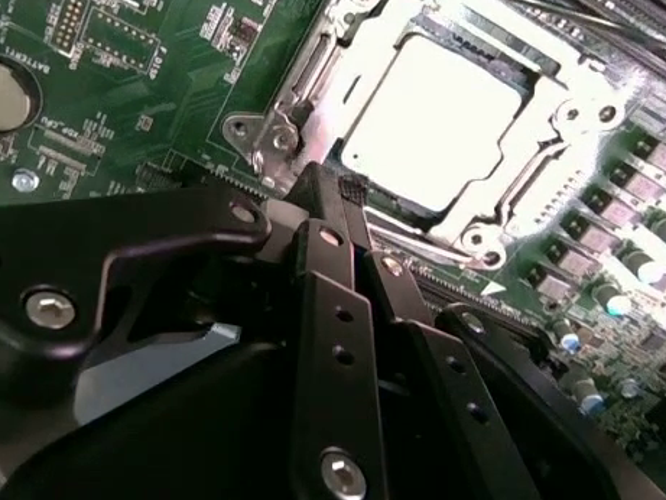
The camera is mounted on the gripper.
The actual distance between the surface at 302,210 and the surface at 114,62 is close to 2.9 inches.
The camera is separated from the surface at 71,125 by 6.5 inches.
From the surface at 639,270 to the surface at 217,499 it is 6.8 inches.
From where the picture was taken, the surface at 114,62 is about 6.2 inches away.
